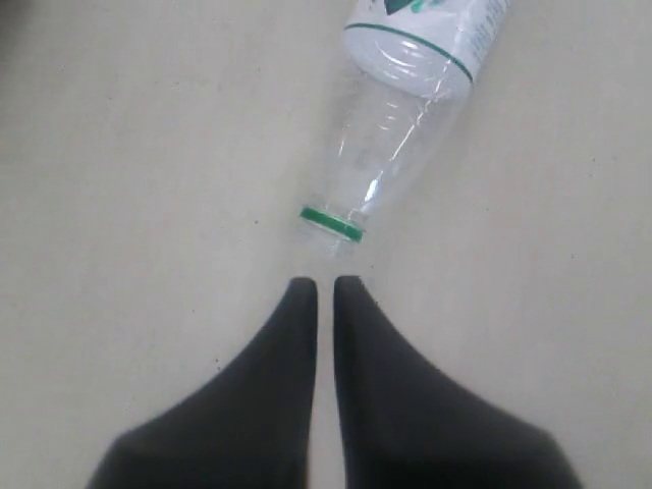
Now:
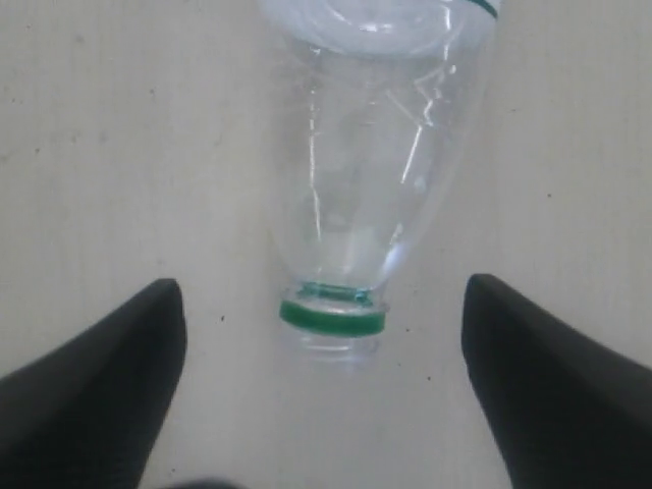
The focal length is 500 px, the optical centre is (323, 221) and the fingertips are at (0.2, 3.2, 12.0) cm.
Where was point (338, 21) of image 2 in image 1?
[383, 60]
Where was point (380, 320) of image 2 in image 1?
[358, 234]
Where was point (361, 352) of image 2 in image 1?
[342, 248]
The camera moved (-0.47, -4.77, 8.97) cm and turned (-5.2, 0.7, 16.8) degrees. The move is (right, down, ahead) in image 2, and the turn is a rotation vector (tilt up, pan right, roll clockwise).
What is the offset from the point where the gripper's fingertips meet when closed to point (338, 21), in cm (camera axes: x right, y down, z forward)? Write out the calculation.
Match in image 1: (383, 60)
Lens distortion: small
Without the rotation = (383, 60) rotated by (5.2, -0.7, -16.8) degrees = (321, -1)
Shift in y = -1 - 21 = -22 px
Pixels from centre = -1 - 221 = -222 px
Depth = (focal length · move down - pixels from centre · move ahead) / shift = (500 · (-4.77) - (-222) · 8.97) / (-22) = (-2385 - (-1991.34)) / (-22) = -393.66 / (-22) = 17.9 cm
Right of the camera = (x - centre x) · depth / focal length = (338 - 323) · 17.9 / 500 = 0.5 cm
Down from the camera = (y - centre y) · depth / focal length = (21 - 221) · 17.9 / 500 = -7.2 cm
From the fingertips = (right, down, depth) - fingertips = (0.5, -7.2, 17.9) - (0.2, 3.2, 12.0) = (0.3, -10.4, 5.9) cm
Between the fingers? no
